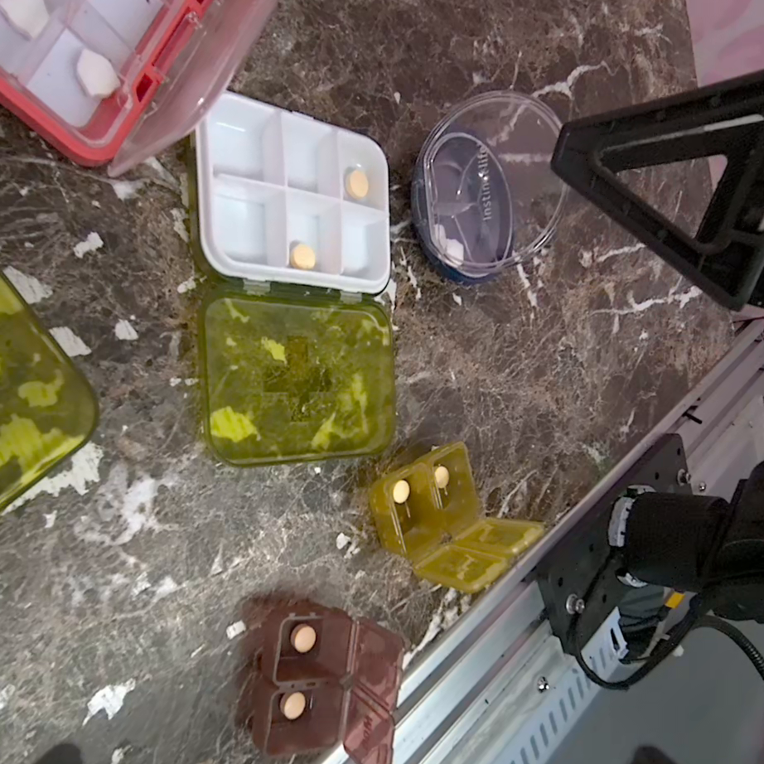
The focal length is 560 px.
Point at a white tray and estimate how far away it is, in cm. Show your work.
Position in the image: (274, 161)
Edge pixels: (282, 281), (302, 116)
Size in pixels = √((302 − 282)² + (281 − 116)²) = 166 px
True size ≈ 6.6 cm
Depth = focal length × true size / size in pixels = 560 × 6.6 / 166 = 22.3 cm
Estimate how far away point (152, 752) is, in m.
0.225
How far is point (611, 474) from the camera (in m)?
0.419
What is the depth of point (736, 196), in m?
0.170
